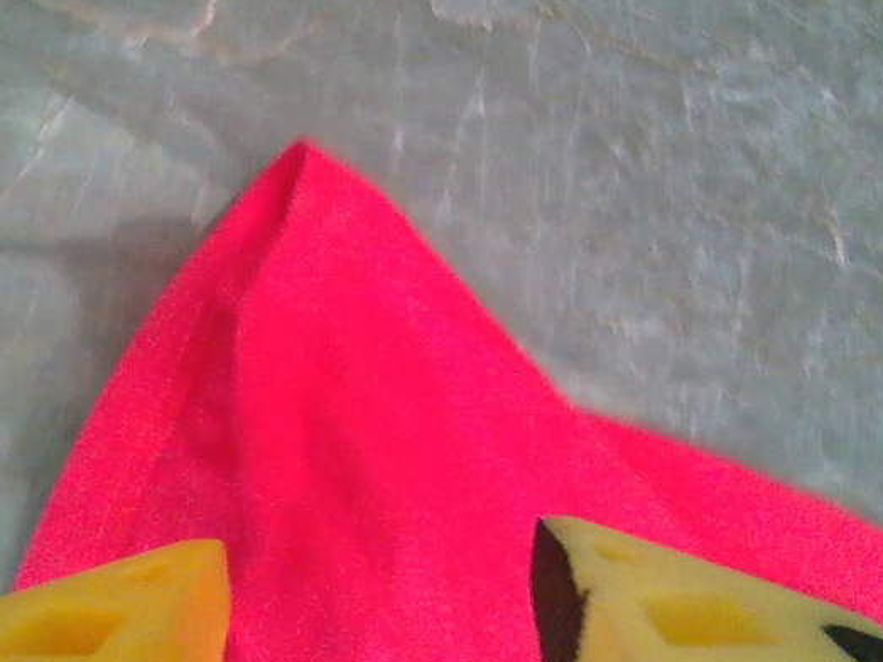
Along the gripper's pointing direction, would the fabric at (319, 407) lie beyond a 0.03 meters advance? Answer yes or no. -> yes
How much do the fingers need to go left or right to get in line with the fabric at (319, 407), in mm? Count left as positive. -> 16
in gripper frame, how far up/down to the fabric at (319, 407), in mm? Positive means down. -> 29
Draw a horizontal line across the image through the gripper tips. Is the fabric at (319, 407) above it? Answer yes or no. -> yes
